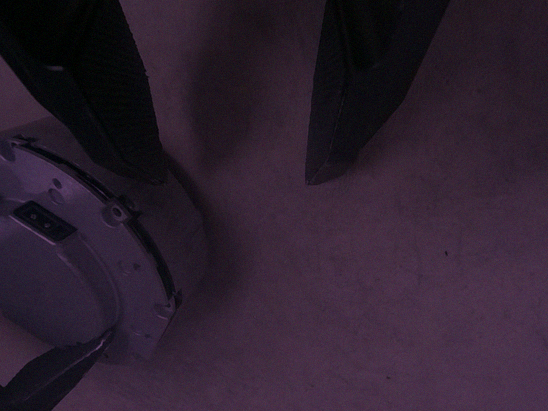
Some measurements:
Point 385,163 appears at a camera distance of 7.7 cm.
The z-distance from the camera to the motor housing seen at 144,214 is 7.9 cm.
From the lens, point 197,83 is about 8.2 cm away.
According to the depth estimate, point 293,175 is 8.9 cm from the camera.
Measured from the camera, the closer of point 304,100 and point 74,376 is point 304,100.
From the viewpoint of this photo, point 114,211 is 7.5 cm away.
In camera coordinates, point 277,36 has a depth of 7.2 cm.
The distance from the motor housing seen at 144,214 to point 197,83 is 3.4 cm.
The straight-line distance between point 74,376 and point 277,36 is 11.5 cm.
